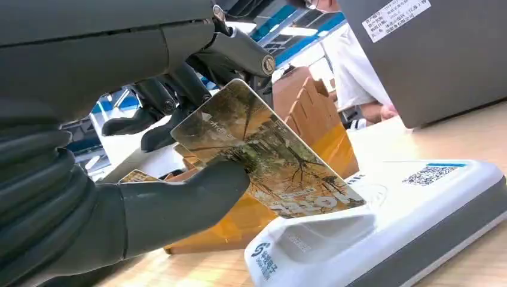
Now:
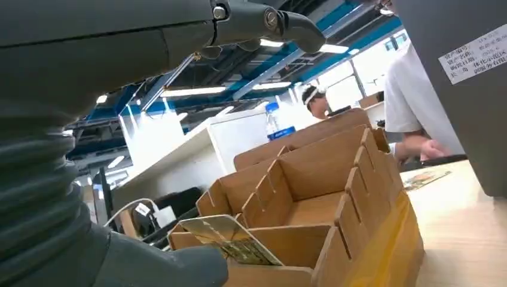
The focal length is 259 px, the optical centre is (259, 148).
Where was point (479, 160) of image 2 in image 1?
[398, 101]
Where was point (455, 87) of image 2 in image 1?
[376, 44]
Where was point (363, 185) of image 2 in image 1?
[303, 112]
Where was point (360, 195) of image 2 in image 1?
[301, 118]
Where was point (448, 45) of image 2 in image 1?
[367, 12]
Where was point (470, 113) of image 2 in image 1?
[388, 64]
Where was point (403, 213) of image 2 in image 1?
[339, 138]
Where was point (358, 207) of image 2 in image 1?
[298, 125]
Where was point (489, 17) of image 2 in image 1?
out of view
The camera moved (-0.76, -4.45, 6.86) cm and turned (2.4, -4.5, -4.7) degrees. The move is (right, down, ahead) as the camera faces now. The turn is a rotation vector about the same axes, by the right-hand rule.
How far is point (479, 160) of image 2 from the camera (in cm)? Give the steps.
Match in image 1: (398, 101)
Lens distortion: small
Corrected for the turn = (398, 101) rotated by (-2.4, 4.5, 4.7) degrees = (428, 123)
Shift in x = 428 - 479 = -51 px
Pixels from centre = 428 - 259 = 169 px
Depth = (focal length * move right - pixels from centre * move ahead) / shift = (259 * (-0.76) - 169 * 6.86) / (-51) = (-196.84 - 1159.34) / (-51) = -1356.18 / (-51) = 26.6 cm
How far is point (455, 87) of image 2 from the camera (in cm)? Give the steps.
Match in image 1: (376, 44)
Lens distortion: small
Corrected for the turn = (376, 44) rotated by (-2.4, 4.5, 4.7) degrees = (407, 63)
Shift in x = 407 - 455 = -48 px
Pixels from centre = 407 - 259 = 148 px
Depth = (focal length * move right - pixels from centre * move ahead) / shift = (259 * (-0.76) - 148 * 6.86) / (-48) = (-196.84 - 1015.28) / (-48) = -1212.12 / (-48) = 25.3 cm
